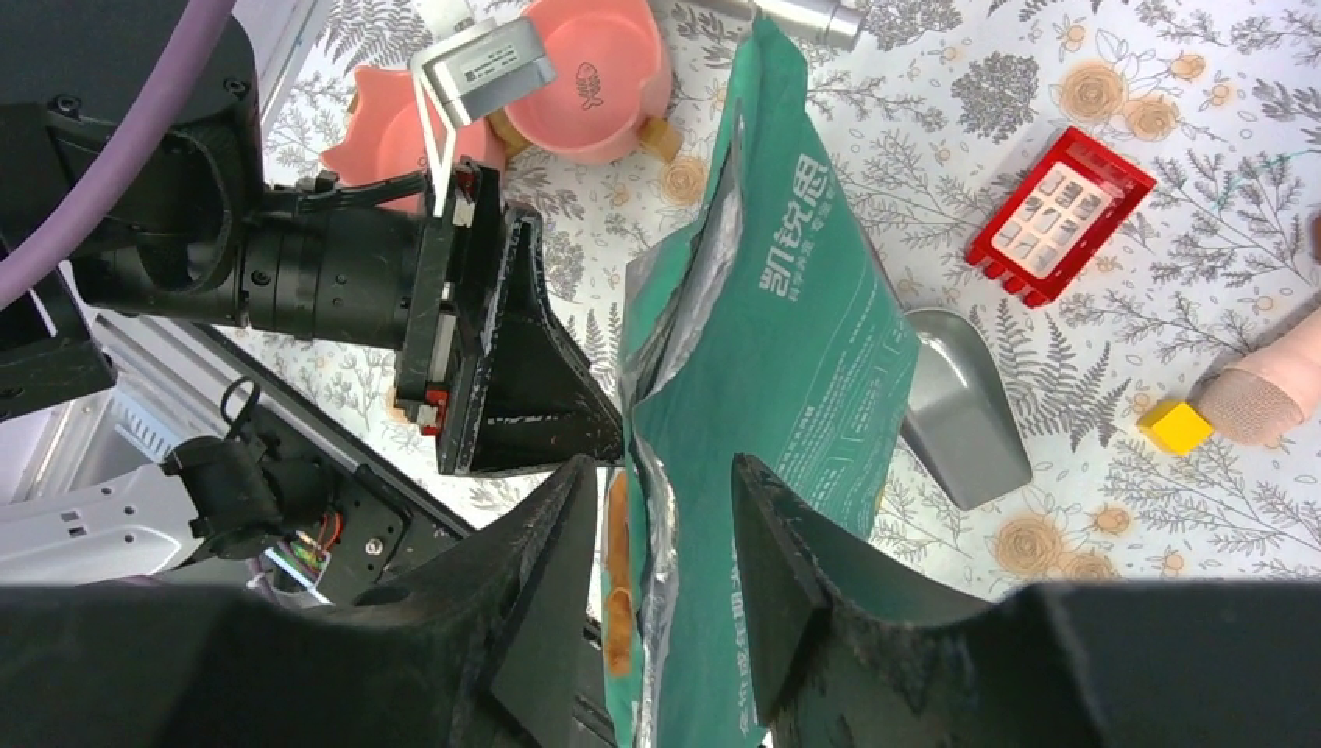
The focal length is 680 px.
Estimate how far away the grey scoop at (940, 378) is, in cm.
45.2
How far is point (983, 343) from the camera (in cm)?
43.8
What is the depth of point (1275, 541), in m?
0.430
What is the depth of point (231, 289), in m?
0.235
